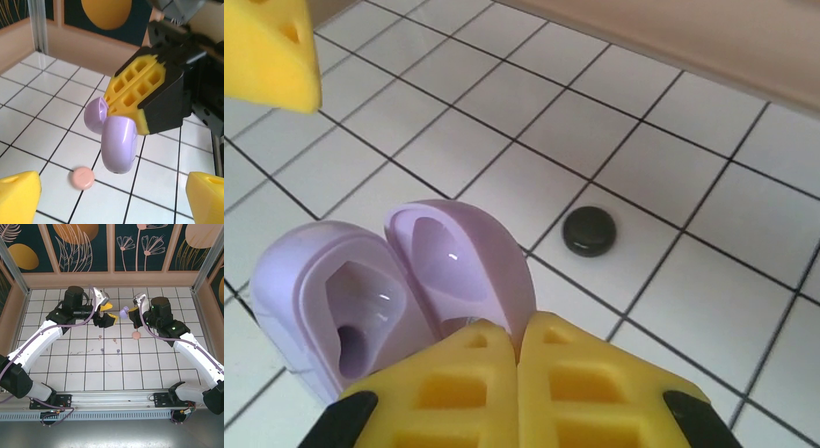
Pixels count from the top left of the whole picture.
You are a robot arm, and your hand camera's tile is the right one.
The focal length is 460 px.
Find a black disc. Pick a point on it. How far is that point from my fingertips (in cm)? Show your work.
Where the fingertips would meet: at (517, 343), depth: about 9.3 cm
Black disc: at (589, 230), depth: about 40.8 cm
Forward = object depth - fingertip depth = 40.8 - 9.3 = 31.5 cm
Right of the fingertips: about 7.0 cm
Down from the fingertips: about 1.5 cm
Total distance = sqrt(forward^2 + right^2 + down^2) = sqrt(31.5^2 + 7.0^2 + 1.5^2) = 32.3 cm
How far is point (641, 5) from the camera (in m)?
0.567
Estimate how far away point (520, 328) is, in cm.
8.3
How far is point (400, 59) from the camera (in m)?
0.626
